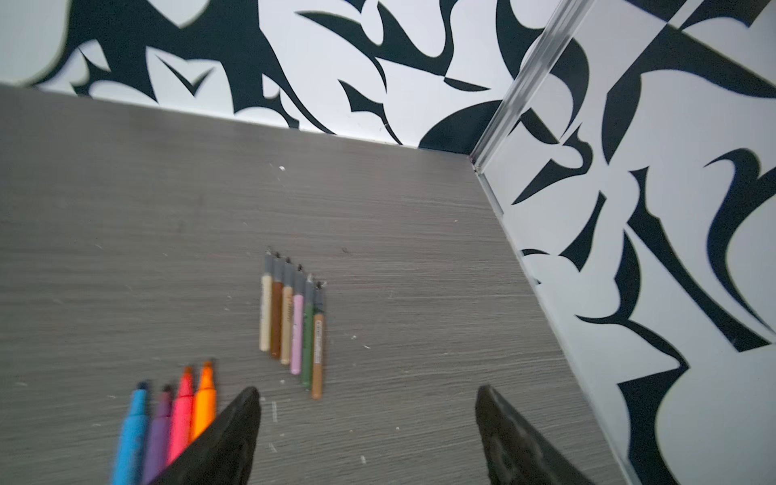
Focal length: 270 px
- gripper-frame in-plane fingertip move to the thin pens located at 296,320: 90 millimeters left, then 119 millimeters down
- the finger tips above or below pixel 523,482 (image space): above
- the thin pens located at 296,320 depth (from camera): 305 millimeters
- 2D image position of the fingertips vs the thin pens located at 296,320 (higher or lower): lower
